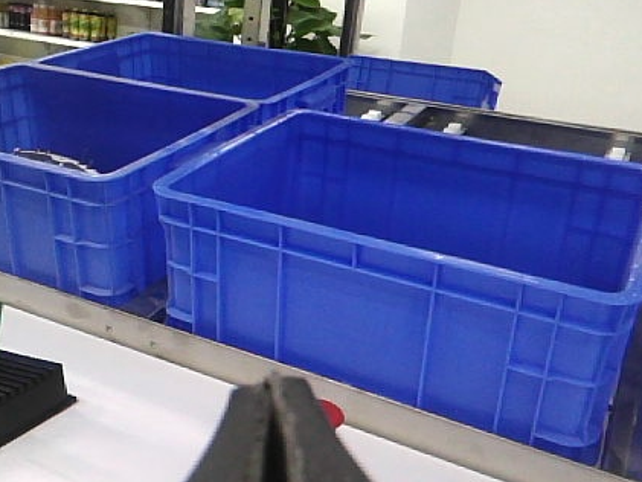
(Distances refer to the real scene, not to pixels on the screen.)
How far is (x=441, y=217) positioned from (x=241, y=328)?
0.316 meters

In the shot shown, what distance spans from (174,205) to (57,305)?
211mm

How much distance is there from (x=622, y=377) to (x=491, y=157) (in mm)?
277

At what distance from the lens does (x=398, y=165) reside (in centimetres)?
91.8

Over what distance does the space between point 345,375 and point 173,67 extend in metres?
0.872

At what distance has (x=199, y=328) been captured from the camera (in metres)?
0.740

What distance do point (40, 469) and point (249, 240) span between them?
0.253 meters

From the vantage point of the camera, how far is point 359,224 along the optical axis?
0.961m

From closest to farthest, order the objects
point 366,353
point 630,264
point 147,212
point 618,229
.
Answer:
point 630,264
point 366,353
point 147,212
point 618,229

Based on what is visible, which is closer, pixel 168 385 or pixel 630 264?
pixel 630 264

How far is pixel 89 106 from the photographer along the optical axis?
1.085 m

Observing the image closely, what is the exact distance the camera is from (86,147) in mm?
1116

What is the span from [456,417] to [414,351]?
0.220 feet

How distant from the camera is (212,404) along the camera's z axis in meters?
0.686

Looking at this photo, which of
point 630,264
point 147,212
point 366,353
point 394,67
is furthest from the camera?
point 394,67

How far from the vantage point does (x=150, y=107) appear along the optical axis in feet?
3.401

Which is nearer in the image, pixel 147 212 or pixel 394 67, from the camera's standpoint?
pixel 147 212

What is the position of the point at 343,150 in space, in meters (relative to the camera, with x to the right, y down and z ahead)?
(0.028, -0.113, 0.940)

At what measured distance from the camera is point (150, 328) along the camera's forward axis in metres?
0.752

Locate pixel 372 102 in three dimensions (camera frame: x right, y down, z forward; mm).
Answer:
(109, -292, 1600)

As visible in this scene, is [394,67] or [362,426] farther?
[394,67]

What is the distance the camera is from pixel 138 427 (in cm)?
63.6

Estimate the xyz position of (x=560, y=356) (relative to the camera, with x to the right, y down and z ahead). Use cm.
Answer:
(18.0, 8.7, 59.1)
